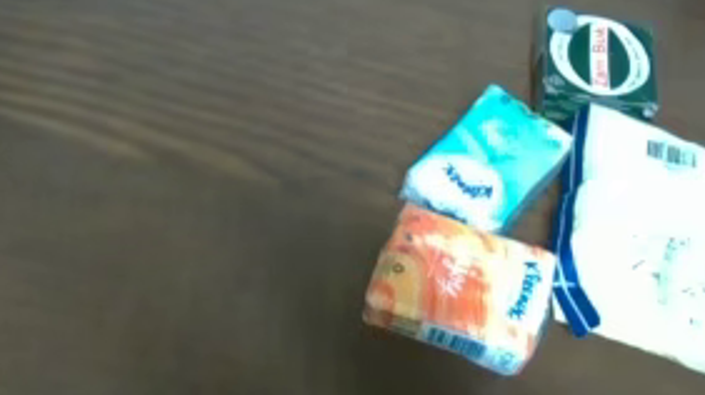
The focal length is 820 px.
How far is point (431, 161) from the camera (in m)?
0.37
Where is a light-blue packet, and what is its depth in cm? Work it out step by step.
Position in the image: (481, 173)
Endpoints: (449, 133), (527, 203)
Size in pixels = √((527 − 449)² + (203 − 133)²) = 105 px
Physical size ≈ 4.9 cm
Depth = focal length × physical size ÷ size in pixels = 820 × 4.9 ÷ 105 = 38.3 cm
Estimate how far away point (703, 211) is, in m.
0.37
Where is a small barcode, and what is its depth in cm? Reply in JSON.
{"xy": [663, 151], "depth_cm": 38.3}
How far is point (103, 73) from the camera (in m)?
0.40
